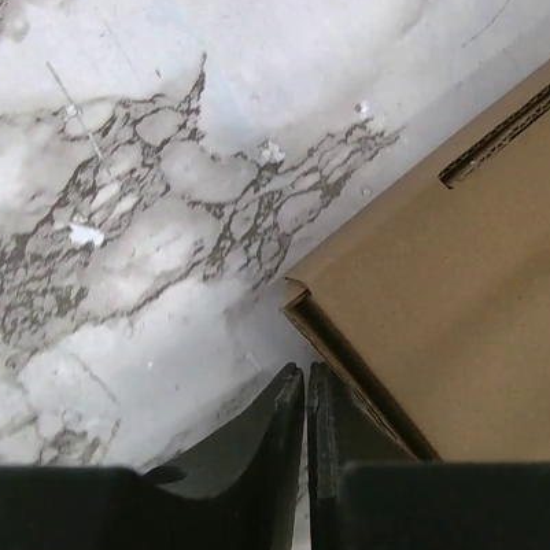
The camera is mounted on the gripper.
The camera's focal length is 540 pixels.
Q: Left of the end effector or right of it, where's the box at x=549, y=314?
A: right
